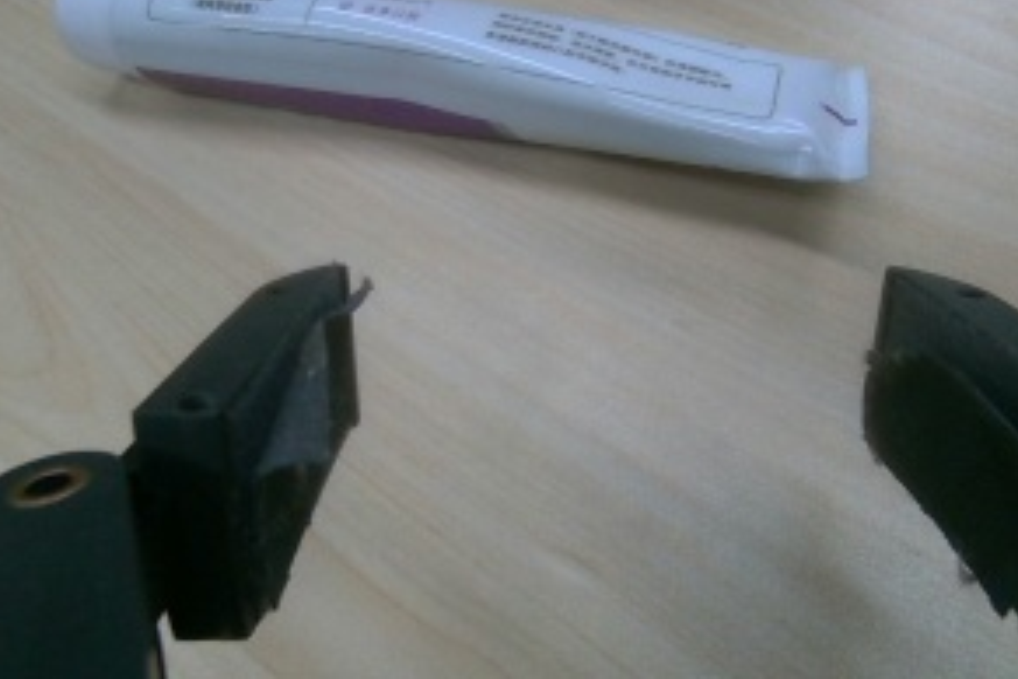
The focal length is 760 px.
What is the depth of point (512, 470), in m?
0.138
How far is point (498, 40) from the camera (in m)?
0.163
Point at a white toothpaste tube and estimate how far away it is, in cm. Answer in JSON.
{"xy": [467, 68], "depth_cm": 16.4}
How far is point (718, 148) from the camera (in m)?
0.153
